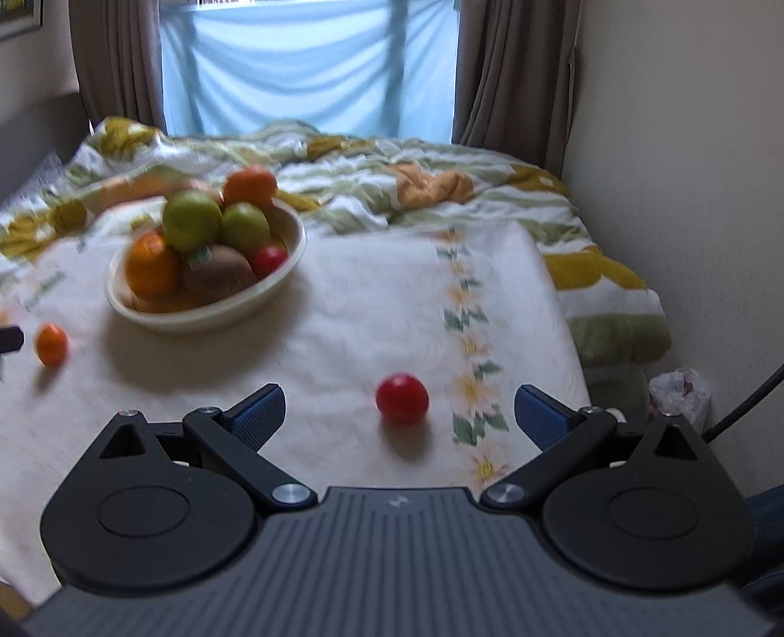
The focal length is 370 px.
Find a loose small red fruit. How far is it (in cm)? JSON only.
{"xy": [402, 398], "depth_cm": 20.5}
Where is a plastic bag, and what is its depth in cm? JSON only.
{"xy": [679, 392], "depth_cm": 52.9}
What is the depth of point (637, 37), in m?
0.61
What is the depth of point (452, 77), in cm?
126.8
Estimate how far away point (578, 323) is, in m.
0.46
